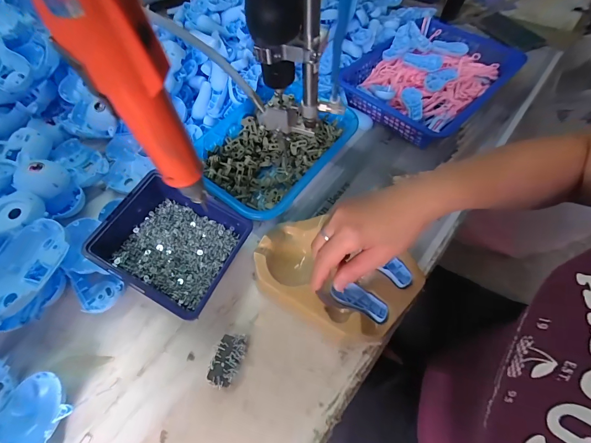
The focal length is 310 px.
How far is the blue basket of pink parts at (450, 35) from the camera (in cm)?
58.2
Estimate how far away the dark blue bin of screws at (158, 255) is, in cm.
41.0
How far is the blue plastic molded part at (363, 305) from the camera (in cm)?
37.0
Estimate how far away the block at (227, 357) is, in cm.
36.0
